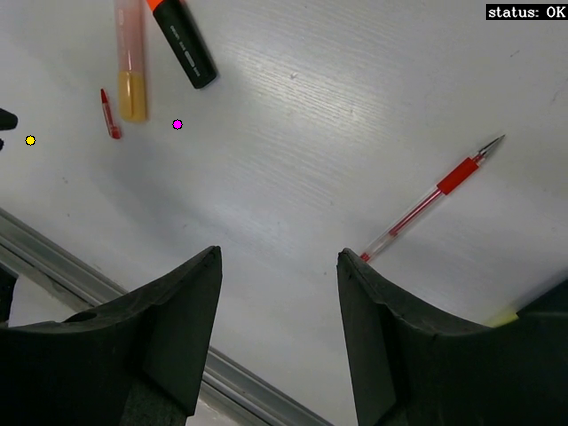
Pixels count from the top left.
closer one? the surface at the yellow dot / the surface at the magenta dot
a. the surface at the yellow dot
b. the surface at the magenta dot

b. the surface at the magenta dot

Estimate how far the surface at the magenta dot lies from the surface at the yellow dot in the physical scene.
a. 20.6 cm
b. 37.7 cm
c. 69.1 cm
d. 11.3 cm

a. 20.6 cm

